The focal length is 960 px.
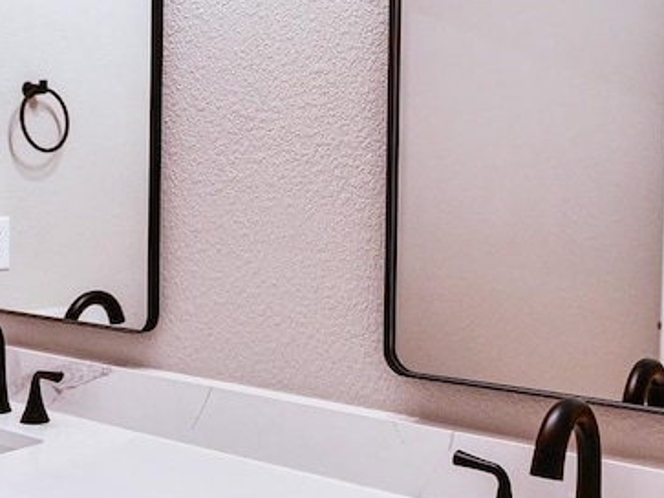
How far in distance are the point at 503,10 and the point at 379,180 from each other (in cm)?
28

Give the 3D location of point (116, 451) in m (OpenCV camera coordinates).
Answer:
(-0.33, 0.31, 1.45)

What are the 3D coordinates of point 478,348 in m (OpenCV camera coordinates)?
(0.19, 0.13, 1.26)

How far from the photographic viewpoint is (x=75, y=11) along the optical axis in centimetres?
165

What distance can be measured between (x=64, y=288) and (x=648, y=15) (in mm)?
1063

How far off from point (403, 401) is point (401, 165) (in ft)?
1.07

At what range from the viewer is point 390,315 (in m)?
1.32

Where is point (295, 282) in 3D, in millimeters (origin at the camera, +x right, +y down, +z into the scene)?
(-55, 50, 1425)

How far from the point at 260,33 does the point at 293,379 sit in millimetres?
524

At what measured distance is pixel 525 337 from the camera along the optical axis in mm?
1232

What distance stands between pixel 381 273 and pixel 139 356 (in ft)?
1.60

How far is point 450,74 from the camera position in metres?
1.26

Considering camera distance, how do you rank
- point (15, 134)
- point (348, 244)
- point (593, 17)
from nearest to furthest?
point (593, 17), point (348, 244), point (15, 134)

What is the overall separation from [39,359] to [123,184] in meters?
0.36

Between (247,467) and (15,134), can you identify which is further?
(15,134)

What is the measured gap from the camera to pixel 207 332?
1519mm

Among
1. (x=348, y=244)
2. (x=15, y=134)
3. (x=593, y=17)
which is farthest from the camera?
(x=15, y=134)

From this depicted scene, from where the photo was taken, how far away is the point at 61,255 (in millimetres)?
1686

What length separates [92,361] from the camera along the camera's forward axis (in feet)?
5.38

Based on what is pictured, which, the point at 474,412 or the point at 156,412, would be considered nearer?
the point at 474,412

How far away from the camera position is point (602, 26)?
1.16 metres

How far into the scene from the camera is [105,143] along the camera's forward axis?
1613mm
